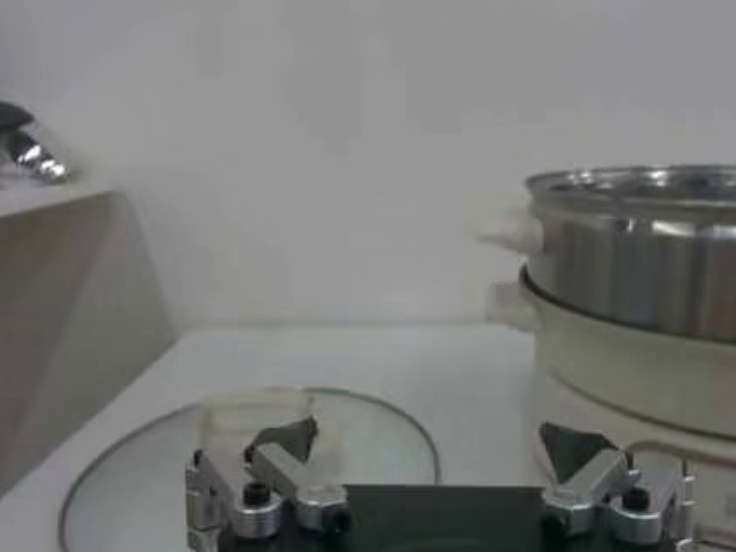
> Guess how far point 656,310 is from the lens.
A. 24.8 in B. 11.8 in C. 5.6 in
B.
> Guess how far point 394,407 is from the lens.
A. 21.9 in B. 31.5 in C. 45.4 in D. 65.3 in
A.
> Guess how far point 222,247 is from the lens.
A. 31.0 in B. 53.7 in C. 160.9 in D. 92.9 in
A.
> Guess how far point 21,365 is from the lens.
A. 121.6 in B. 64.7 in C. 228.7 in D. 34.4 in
D.
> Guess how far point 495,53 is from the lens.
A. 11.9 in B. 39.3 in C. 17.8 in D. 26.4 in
D.
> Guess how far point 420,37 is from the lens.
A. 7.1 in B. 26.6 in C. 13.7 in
B.
